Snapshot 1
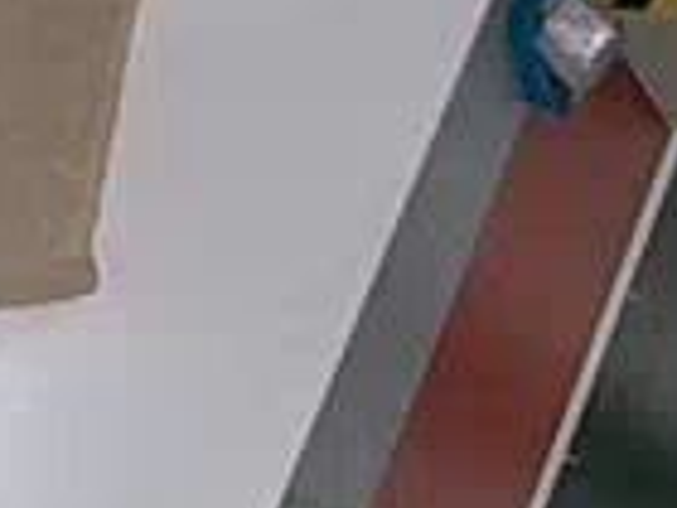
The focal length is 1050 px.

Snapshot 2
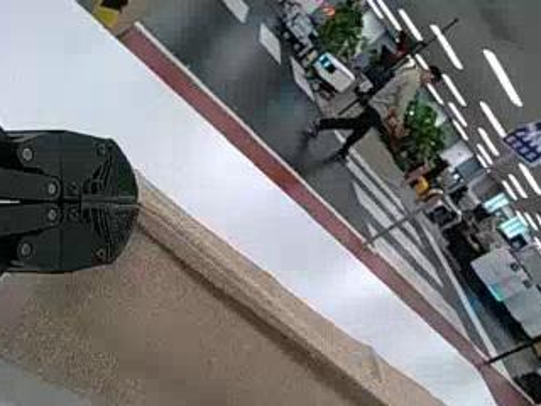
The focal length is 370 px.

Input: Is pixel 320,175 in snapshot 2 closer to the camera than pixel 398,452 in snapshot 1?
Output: no
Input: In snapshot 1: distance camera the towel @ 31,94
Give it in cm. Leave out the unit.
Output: 40
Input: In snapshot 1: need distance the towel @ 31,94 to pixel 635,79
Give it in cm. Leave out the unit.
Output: 269
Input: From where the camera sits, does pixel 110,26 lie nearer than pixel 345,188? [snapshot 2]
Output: yes
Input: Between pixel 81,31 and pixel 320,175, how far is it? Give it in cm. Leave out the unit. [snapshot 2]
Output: 379
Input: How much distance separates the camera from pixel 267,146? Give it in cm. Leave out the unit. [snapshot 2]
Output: 333
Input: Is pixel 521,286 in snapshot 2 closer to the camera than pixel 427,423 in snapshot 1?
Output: no
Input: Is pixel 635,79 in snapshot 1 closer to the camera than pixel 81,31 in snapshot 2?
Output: no
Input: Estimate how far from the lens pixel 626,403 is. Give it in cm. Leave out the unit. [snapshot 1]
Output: 346
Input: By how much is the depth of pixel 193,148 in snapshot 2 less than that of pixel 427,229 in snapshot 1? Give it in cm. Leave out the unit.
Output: 178
